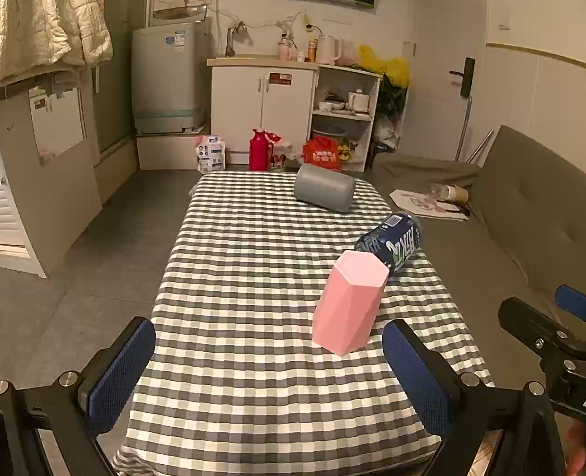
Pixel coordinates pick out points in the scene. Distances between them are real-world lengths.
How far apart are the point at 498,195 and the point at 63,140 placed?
1961 mm

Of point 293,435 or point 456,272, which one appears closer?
point 293,435

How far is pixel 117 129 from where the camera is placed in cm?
149.8

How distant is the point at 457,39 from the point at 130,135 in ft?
7.725

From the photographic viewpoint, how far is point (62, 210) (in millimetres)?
962

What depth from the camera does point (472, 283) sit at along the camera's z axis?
2.359 feet

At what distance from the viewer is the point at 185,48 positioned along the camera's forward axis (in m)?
1.383

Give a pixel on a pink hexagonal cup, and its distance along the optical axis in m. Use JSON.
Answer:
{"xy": [349, 303], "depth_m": 0.239}

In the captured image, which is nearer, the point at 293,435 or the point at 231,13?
the point at 293,435

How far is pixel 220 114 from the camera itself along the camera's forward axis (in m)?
1.795

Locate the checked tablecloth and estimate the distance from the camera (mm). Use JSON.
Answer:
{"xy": [260, 249], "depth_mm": 404}

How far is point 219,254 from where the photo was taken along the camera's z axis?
38.2 centimetres

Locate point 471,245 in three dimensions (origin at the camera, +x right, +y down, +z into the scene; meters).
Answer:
(0.671, 0.027, 0.887)

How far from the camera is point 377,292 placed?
23.2 cm

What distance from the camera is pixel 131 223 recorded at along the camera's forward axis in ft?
4.173

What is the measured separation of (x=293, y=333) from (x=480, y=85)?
1640mm

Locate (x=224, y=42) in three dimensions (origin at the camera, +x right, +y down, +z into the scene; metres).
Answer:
(-0.515, -1.584, 1.791)

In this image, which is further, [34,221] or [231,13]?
[231,13]

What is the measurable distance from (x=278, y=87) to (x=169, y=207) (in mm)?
1093
